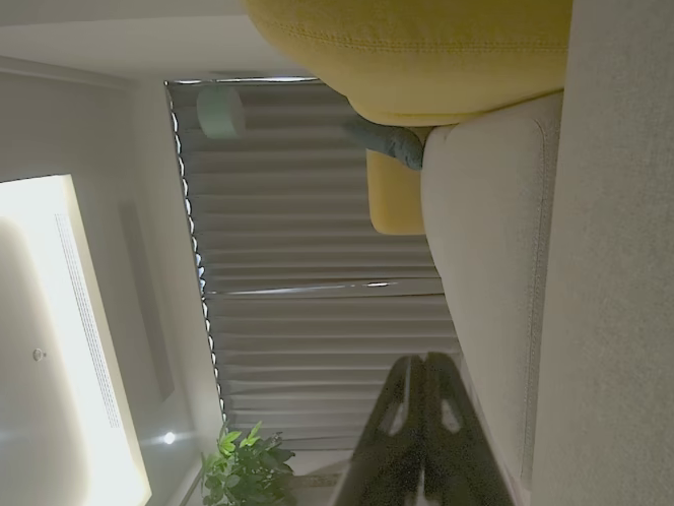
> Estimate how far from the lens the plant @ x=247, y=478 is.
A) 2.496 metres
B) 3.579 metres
B
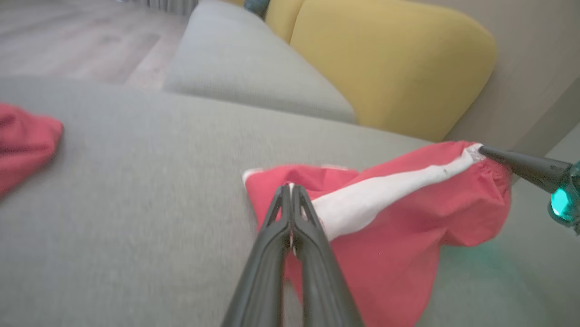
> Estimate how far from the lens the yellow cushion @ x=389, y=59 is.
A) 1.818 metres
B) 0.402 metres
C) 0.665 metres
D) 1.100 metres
C
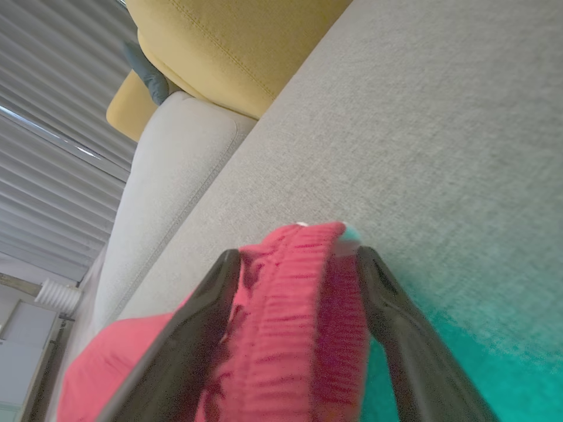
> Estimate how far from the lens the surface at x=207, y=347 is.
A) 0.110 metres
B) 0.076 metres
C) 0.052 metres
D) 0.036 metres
B
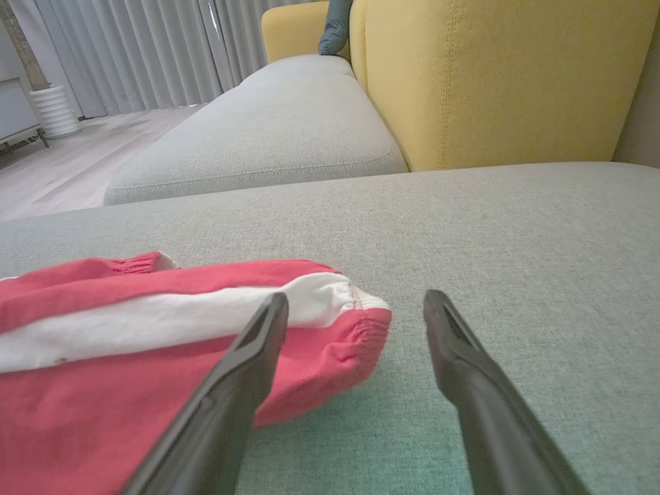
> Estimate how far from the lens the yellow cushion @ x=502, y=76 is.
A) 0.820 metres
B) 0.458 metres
B
